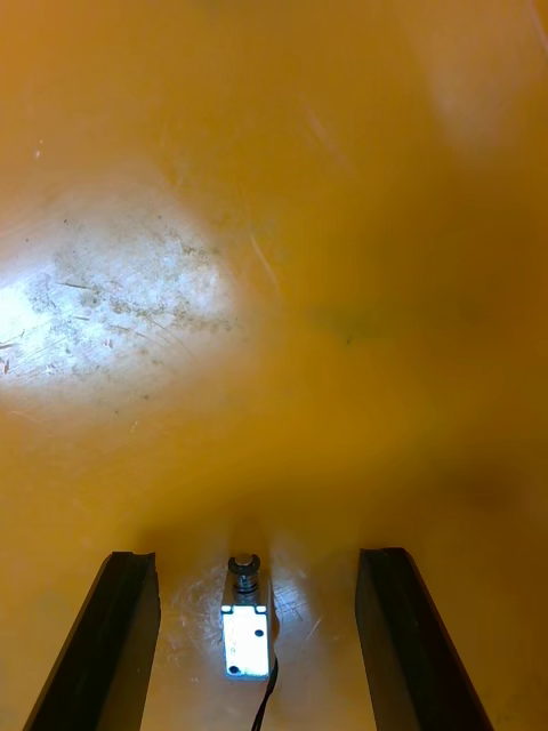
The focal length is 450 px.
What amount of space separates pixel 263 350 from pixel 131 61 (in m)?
0.062

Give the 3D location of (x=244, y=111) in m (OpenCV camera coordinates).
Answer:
(-0.004, -0.047, 0.087)

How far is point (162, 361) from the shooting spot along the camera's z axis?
9.7cm

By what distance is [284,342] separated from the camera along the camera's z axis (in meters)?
0.095

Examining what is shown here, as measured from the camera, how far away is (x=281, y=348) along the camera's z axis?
95mm

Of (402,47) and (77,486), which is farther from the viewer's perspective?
(77,486)

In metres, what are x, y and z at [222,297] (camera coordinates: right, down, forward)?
(-0.009, -0.012, 0.094)

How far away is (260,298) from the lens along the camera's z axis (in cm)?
9.3

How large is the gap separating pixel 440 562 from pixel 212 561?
0.173 ft

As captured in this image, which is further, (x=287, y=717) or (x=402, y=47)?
(x=287, y=717)

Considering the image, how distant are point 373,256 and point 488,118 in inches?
1.30

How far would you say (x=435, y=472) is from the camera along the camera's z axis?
0.323ft

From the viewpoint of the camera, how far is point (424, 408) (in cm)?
9.6

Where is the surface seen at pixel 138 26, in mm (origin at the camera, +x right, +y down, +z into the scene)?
(-24, -63, 85)

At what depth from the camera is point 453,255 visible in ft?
0.294

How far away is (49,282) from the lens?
0.095 meters

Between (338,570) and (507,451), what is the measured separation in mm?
47

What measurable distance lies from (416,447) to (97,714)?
7.4 cm

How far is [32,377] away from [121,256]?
0.034 metres

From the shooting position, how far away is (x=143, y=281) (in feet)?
0.308
